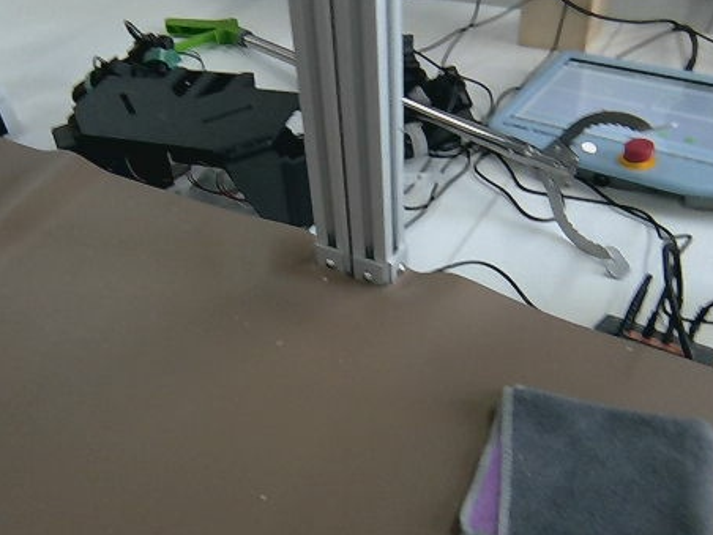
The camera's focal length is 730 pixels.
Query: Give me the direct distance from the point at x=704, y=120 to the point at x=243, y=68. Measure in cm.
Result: roughly 50.9 cm
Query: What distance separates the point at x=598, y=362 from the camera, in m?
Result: It's about 0.436 m away.
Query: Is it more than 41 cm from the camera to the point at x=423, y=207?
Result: Yes
